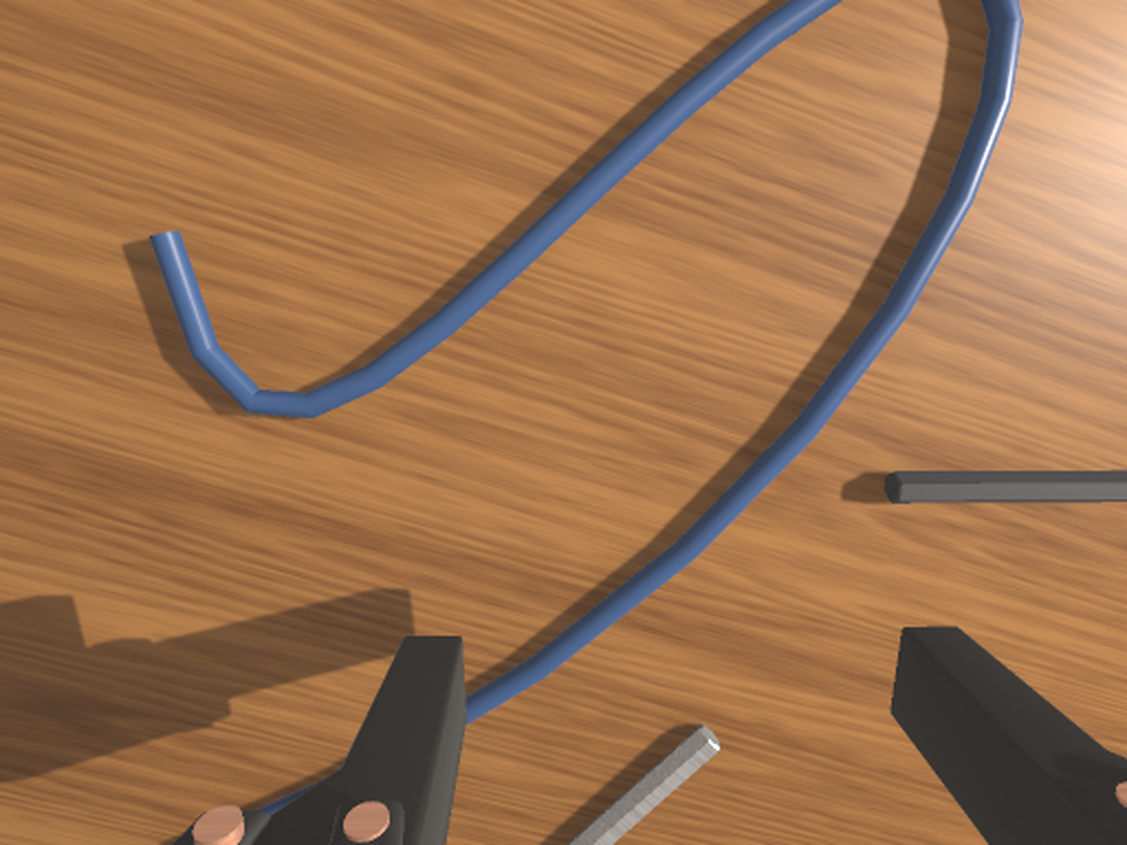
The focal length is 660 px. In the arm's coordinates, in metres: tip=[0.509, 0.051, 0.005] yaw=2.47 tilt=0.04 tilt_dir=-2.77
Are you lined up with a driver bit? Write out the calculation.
Driver bit: at (650, 788)
Spot straight below the gripper: (629, 533)
Error right in the image ≈ 0.006 m
Error up in the image ≈ -0.070 m
Image right, in the arm's axes = (cos(yaw), sin(yaw)) = (cos(2.47), sin(2.47)) = (-0.783, 0.622)
Image up, in the arm's axes = (-sin(yaw), cos(yaw)) = (-0.622, -0.783)
Move = error right × image right + error up × image up = 0.006 × (-0.783, 0.622) + (-0.070) × (-0.622, -0.783) = (0.039, 0.059) m
New position = tip + move = (0.509, 0.051) + (0.039, 0.059) = (0.548, 0.110) m
Length of the move = √(0.039² + 0.059²) = 0.071 m
Lined up (within 0.02 m)? 0.071 ≥ 0.02, so no
